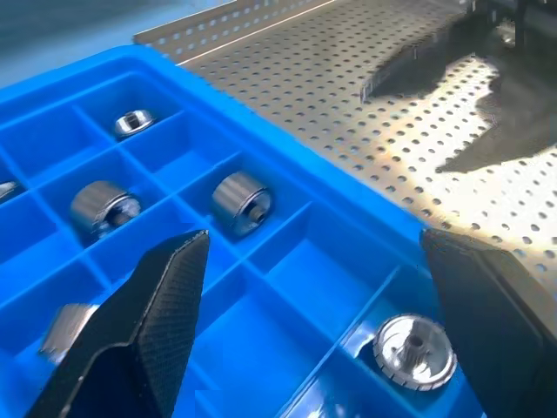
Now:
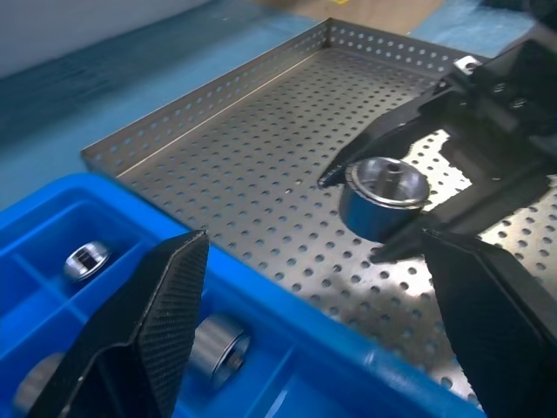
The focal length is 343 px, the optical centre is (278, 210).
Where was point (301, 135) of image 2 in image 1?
[340, 57]
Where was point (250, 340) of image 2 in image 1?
[271, 199]
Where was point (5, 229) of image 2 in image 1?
[68, 79]
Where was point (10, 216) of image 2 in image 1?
[72, 68]
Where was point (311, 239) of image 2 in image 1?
[336, 143]
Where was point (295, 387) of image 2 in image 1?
[305, 245]
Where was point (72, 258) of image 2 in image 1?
[122, 119]
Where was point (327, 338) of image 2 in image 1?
[342, 187]
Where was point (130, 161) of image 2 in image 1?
[175, 59]
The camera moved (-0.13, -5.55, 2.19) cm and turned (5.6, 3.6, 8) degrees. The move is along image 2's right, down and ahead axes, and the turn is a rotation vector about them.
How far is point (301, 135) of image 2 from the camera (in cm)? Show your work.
In image 1: (340, 57)
Lens distortion: small
Corrected for the turn = (340, 57) rotated by (-5.6, -3.6, -8) degrees = (298, 91)
Parallax in y = 91 - 135 = -44 px
Pixels from centre = 91 - 210 = -119 px
Depth = (focal length * move down - pixels from centre * move ahead) / parallax = (343 * (-5.55) - (-119) * 2.19) / (-44) = (-1903.65 - (-260.61)) / (-44) = -1643.04 / (-44) = 37.3 cm
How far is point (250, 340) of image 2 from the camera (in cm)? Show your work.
In image 1: (271, 199)
Lens distortion: small
Corrected for the turn = (271, 199) rotated by (-5.6, -3.6, -8) degrees = (250, 235)
Parallax in y = 235 - 340 = -105 px
Pixels from centre = 235 - 210 = 25 px
Depth = (focal length * move down - pixels from centre * move ahead) / parallax = (343 * (-5.55) - 25 * 2.19) / (-105) = (-1903.65 - 54.75) / (-105) = -1958.4 / (-105) = 18.7 cm
